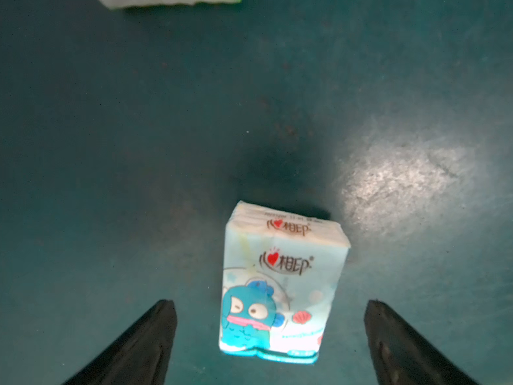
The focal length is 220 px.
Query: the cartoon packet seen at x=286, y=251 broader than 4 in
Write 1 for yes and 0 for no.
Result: 0
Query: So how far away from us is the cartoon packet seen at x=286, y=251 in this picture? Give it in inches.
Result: 3.6
